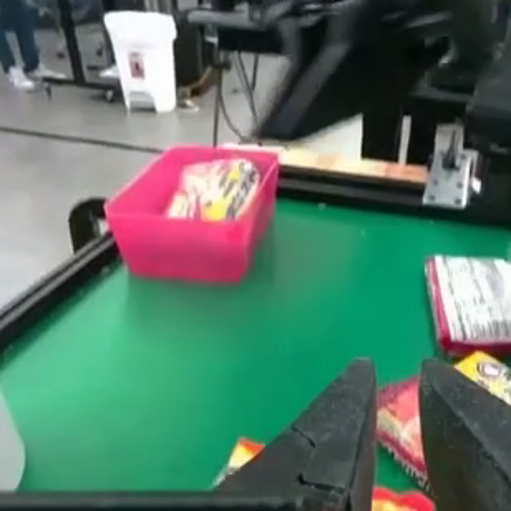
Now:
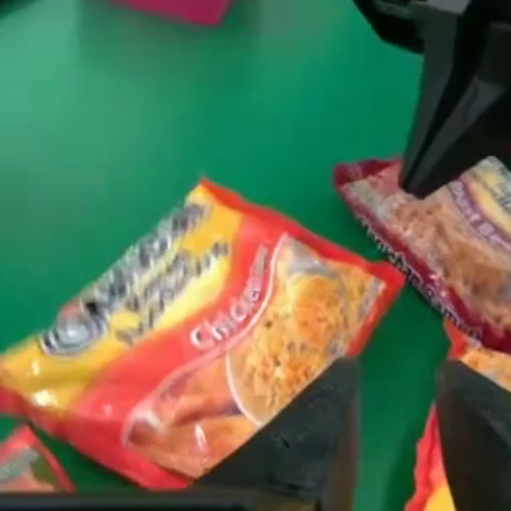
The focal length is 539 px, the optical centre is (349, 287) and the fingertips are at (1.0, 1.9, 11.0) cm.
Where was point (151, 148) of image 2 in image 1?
[191, 401]
